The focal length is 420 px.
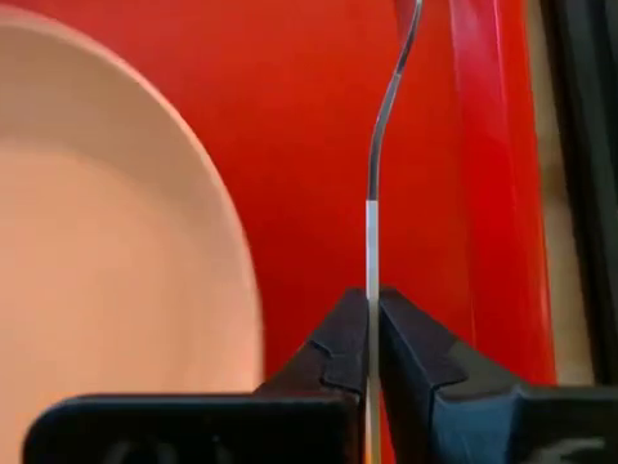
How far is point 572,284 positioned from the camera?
0.503ft

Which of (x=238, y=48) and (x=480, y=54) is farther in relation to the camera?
(x=238, y=48)

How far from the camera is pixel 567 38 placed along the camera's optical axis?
0.15 m

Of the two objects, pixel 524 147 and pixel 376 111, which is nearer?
pixel 524 147

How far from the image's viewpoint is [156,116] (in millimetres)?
163

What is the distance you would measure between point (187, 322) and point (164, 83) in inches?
4.19

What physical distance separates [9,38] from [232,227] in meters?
0.11

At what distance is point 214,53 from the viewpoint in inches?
7.39

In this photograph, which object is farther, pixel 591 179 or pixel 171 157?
pixel 171 157

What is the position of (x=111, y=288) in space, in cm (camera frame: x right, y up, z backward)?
(-8.5, -2.4, -18.5)

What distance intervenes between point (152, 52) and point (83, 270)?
0.10 meters

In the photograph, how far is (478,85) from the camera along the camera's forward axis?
155mm

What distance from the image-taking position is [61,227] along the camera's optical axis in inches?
7.55

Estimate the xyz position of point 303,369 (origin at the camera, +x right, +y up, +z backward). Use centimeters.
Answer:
(-0.1, -2.1, -6.4)

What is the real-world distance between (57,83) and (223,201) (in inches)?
3.46

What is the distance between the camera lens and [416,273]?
6.46 inches

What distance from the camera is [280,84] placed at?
0.18 m
